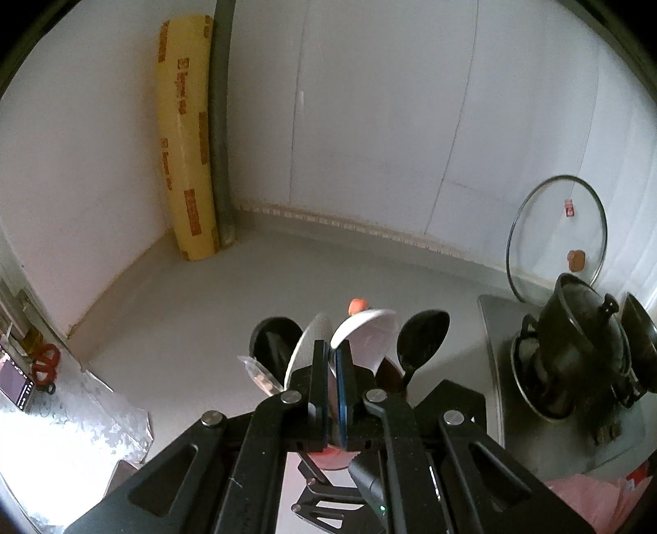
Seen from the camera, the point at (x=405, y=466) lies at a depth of 4 centimeters.
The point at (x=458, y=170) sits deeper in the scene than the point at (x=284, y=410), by 32 centimeters.
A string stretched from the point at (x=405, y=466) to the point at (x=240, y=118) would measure 55 centimeters.
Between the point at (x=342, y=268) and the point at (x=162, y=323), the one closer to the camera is the point at (x=162, y=323).
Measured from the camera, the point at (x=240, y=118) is 40 centimeters away.
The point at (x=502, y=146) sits 33 centimeters from the camera.
